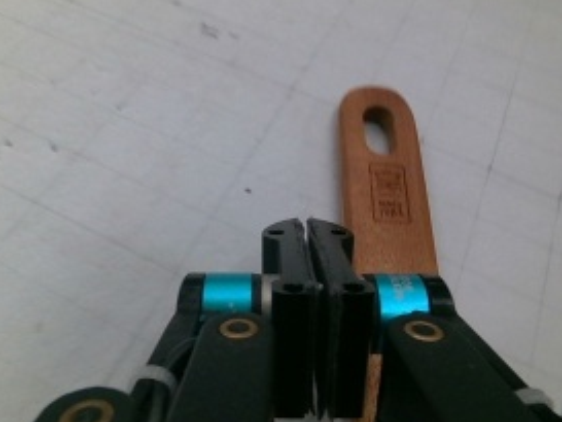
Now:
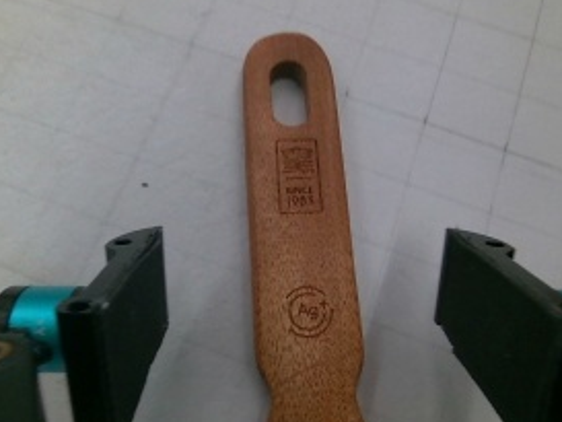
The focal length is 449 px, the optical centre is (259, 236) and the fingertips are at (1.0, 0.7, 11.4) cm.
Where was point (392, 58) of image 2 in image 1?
[459, 118]
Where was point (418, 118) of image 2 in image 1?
[484, 166]
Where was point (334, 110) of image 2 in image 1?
[417, 147]
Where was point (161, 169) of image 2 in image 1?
[263, 180]
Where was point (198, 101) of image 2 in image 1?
[297, 131]
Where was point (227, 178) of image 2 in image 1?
[320, 193]
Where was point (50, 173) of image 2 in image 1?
[165, 172]
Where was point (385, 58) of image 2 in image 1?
[454, 117]
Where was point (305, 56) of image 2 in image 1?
[392, 104]
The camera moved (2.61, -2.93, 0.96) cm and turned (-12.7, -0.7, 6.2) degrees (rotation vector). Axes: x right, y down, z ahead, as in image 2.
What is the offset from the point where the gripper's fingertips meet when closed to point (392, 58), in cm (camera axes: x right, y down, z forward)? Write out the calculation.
Match in image 1: (459, 118)
Lens distortion: small
Without the rotation = (459, 118) rotated by (12.7, 0.7, -6.2) degrees = (464, -22)
Shift in y = -22 - 58 = -80 px
Pixels from centre = -22 - 236 = -258 px
Depth = (focal length · move down - pixels from centre · move ahead) / shift = (449 · (-2.93) - (-258) · 0.96) / (-80) = (-1315.57 - (-247.68)) / (-80) = -1067.89 / (-80) = 13.3 cm
Right of the camera = (x - centre x) · depth / focal length = (392 - 259) · 13.3 / 449 = 3.9 cm
Down from the camera = (y - centre y) · depth / focal length = (58 - 236) · 13.3 / 449 = -5.3 cm
From the fingertips = (right, down, depth) - fingertips = (3.9, -5.3, 13.3) - (1.0, 0.7, 11.4) = (2.9, -6.0, 1.9) cm
Between the fingers? no
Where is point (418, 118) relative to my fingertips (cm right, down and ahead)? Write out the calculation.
Match in image 1: (484, 166)
Lens distortion: small
Without the rotation = (484, 166) rotated by (12.7, 0.7, -6.2) degrees = (492, 31)
Shift in y = 31 - 118 = -87 px
Pixels from centre = 31 - 236 = -205 px
Depth = (focal length · move down - pixels from centre · move ahead) / shift = (449 · (-2.93) - (-205) · 0.96) / (-87) = (-1315.57 - (-196.8)) / (-87) = -1118.77 / (-87) = 12.9 cm
Right of the camera = (x - centre x) · depth / focal length = (418 - 259) · 12.9 / 449 = 4.6 cm
Down from the camera = (y - centre y) · depth / focal length = (118 - 236) · 12.9 / 449 = -3.4 cm
From the fingertips = (right, down, depth) - fingertips = (4.6, -3.4, 12.9) - (1.0, 0.7, 11.4) = (3.6, -4.1, 1.5) cm
Between the fingers? no
